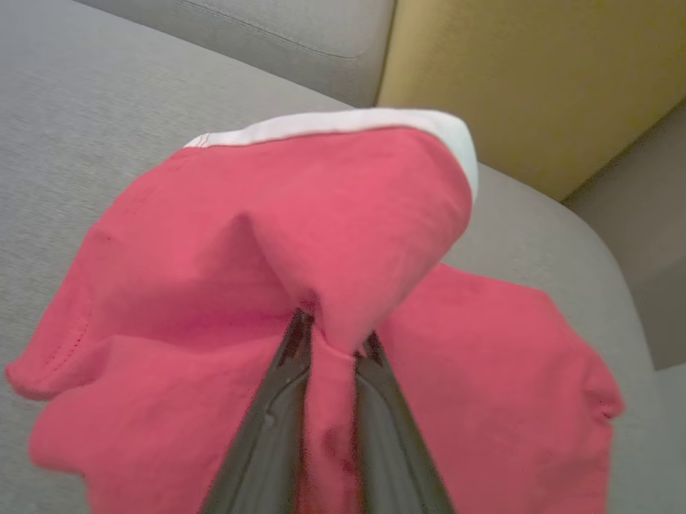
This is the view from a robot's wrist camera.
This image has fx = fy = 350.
d_depth(the surface at (592, 139), the surface at (629, 457)) ... 19.6 cm
the surface at (11, 20) observed depth ... 29.0 cm
distant one of the surface at (411, 88), the surface at (619, 449) ... the surface at (411, 88)
the surface at (271, 23) depth value ... 48.6 cm
